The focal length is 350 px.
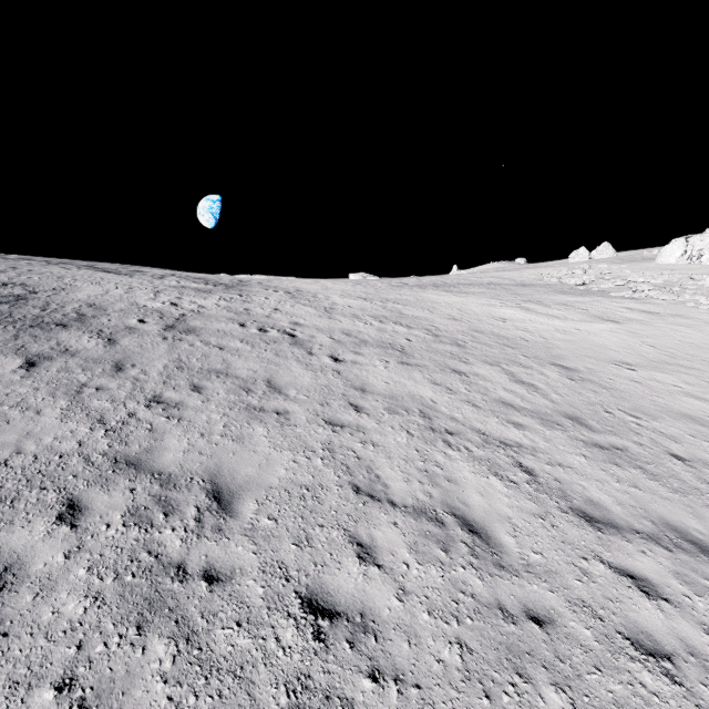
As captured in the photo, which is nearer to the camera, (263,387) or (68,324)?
(263,387)

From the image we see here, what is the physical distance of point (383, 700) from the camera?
11.5 ft

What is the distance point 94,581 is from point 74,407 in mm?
4520

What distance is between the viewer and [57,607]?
149 inches

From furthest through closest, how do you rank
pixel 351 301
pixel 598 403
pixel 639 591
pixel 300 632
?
1. pixel 351 301
2. pixel 598 403
3. pixel 639 591
4. pixel 300 632

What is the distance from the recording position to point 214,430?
7301 mm

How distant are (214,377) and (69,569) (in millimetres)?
5867

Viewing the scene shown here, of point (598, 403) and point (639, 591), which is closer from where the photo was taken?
point (639, 591)

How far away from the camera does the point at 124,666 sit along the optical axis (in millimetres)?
3418

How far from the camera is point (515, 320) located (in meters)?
19.5

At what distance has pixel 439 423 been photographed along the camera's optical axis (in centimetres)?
886

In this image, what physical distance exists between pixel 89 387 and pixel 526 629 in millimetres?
9489

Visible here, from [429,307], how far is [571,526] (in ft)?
56.2

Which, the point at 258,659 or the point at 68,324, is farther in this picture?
the point at 68,324

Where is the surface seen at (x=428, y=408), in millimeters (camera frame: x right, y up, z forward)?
(1994, -1454, 9594)

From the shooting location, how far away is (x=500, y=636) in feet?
14.0

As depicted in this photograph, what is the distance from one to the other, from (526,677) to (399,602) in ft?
4.94

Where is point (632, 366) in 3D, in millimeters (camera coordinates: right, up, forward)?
(10788, -452, 13781)

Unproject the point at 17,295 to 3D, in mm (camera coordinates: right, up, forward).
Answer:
(-14630, 2571, 15375)

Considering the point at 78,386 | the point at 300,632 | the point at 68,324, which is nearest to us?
the point at 300,632

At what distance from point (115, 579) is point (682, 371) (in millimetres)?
17934

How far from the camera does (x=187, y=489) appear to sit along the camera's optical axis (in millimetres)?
5691

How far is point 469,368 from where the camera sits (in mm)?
12711
